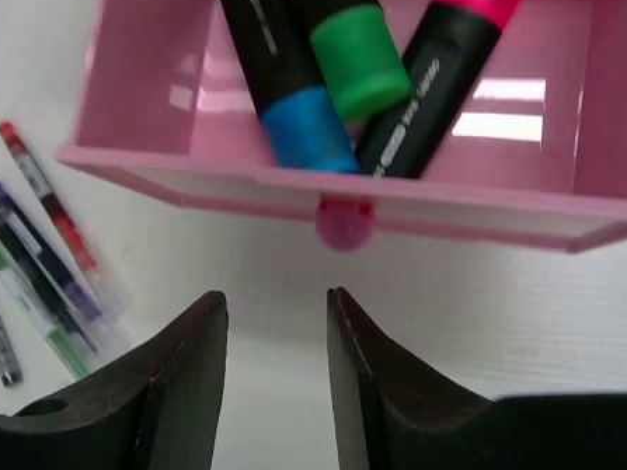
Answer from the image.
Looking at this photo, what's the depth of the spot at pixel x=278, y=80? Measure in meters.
0.192
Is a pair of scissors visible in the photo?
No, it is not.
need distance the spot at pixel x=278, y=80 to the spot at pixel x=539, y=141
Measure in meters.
0.092
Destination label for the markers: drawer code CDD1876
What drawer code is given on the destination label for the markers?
CDD1876
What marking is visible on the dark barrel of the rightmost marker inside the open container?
The barrel bears light-coloured printed lettering.
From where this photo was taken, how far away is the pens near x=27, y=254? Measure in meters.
0.309
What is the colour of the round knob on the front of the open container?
The round knob is pink.
